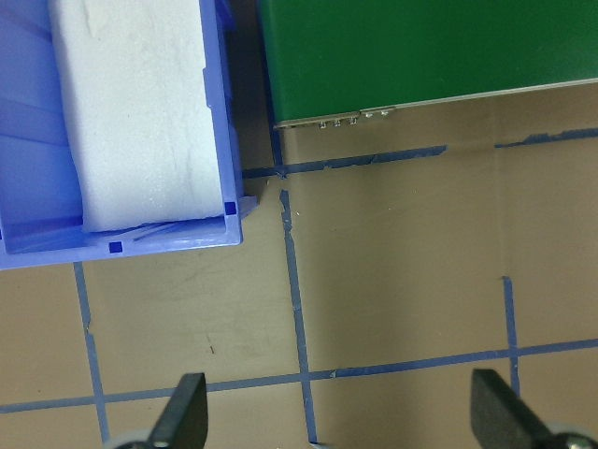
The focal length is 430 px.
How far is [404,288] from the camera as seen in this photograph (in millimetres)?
490

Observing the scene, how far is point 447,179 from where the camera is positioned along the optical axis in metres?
0.48

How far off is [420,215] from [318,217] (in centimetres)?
11.3

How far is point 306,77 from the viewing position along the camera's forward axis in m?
0.40

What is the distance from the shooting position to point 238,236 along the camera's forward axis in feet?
1.12

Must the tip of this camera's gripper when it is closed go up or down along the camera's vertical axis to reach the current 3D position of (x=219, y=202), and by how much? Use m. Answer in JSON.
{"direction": "up", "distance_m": 0.082}

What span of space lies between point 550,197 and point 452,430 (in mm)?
289

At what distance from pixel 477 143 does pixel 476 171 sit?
3.1 centimetres

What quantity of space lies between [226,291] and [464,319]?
27.3cm

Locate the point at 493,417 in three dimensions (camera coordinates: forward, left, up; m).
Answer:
(0.127, -0.056, -0.056)

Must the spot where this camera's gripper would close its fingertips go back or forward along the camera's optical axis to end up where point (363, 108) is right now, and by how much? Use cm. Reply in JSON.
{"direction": "forward", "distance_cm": 23.9}

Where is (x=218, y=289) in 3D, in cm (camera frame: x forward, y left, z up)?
(49.0, 9.4, -7.1)

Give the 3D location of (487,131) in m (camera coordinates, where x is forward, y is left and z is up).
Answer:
(0.474, -0.203, 0.104)

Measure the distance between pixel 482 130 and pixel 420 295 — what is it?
0.635 feet

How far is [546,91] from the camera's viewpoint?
469 millimetres

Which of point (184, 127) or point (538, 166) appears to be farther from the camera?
point (538, 166)

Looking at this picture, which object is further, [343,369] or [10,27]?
[343,369]

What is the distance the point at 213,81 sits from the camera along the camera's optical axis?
1.091 ft

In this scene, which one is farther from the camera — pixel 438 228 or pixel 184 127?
pixel 438 228

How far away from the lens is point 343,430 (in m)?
0.51

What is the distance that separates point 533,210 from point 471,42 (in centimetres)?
20.1

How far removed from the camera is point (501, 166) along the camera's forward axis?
0.48m

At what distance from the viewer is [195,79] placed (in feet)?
1.43

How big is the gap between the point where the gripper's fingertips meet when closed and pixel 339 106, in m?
0.29

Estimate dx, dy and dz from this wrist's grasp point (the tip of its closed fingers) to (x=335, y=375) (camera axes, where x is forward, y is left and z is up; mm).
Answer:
(339, -27, -114)
